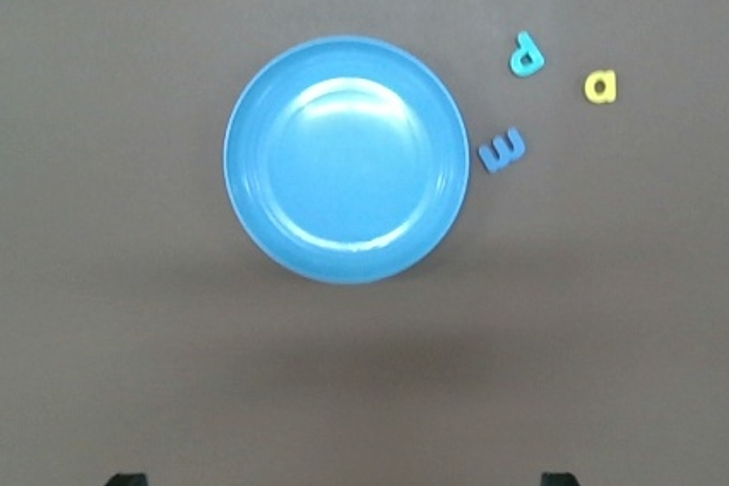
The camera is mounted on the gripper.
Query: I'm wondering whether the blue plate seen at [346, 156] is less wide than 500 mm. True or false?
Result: True
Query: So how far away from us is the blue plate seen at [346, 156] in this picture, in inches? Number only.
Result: 21.7
